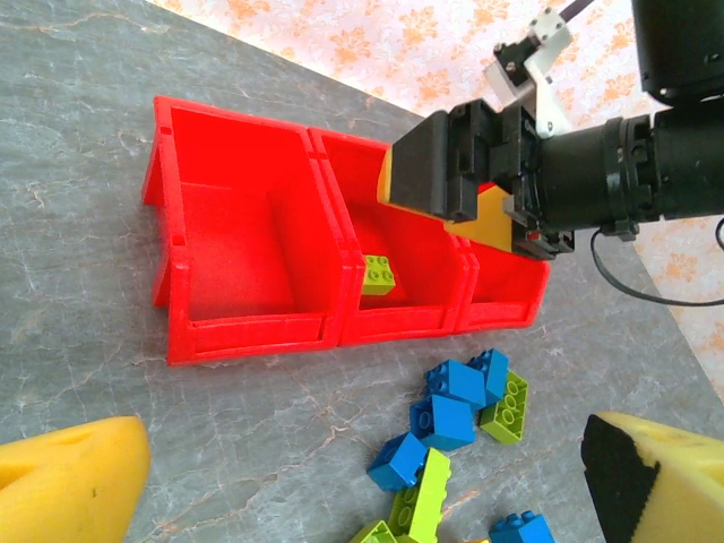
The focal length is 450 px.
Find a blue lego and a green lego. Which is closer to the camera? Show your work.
Blue lego: at (398, 463), depth ≈ 30.5 cm
Green lego: at (378, 283), depth ≈ 39.9 cm
Compare the depths: 30.5 < 39.9
Closer: blue lego
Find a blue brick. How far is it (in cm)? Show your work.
Position in the image: (454, 379)
Opposite edges: (429, 371), (484, 394)
Size in pixels = √((484 - 429)² + (394 - 371)²) = 60 px
Physical size ≈ 5.0 cm
Distance = focal length · physical size / size in pixels = 450 · 5.0 / 60 = 37.5 cm
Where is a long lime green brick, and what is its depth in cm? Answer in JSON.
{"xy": [415, 515], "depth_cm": 29.0}
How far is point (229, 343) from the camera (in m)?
0.283
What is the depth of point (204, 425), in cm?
28.5
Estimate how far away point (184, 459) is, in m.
0.269
